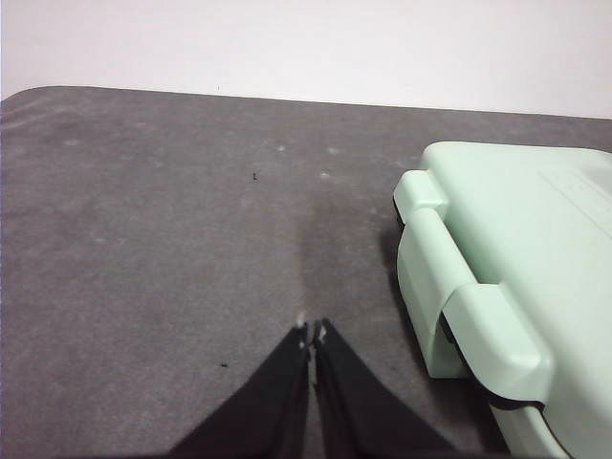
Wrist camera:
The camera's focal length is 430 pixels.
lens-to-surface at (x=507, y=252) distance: 0.217m
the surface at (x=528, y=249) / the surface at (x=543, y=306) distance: 0.041m
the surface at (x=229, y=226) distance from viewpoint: 0.375m
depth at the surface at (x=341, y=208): 0.415m
